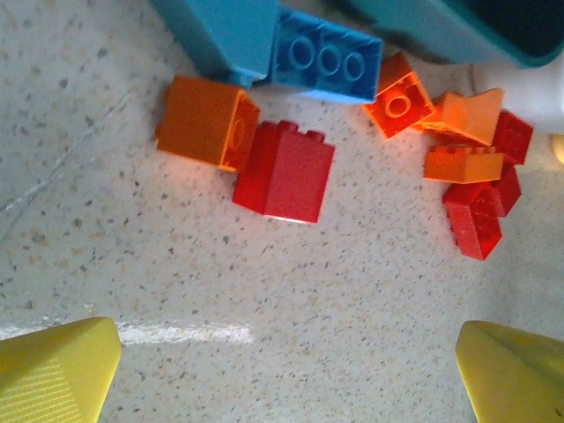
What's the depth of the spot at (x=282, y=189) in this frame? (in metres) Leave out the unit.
0.151
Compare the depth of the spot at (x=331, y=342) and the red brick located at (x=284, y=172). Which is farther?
spot at (x=331, y=342)
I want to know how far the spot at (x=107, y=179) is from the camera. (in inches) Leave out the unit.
5.5
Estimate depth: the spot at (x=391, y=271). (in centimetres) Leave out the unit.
25.5
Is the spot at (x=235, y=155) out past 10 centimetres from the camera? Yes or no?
Yes.
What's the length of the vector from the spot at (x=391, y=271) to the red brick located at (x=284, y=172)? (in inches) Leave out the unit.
5.8
